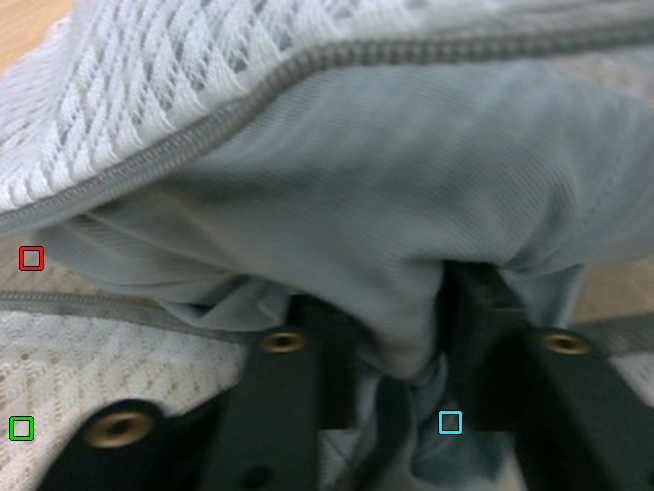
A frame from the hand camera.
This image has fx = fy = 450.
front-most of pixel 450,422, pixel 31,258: pixel 450,422
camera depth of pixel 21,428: 104 millimeters
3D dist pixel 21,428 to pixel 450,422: 96 millimeters
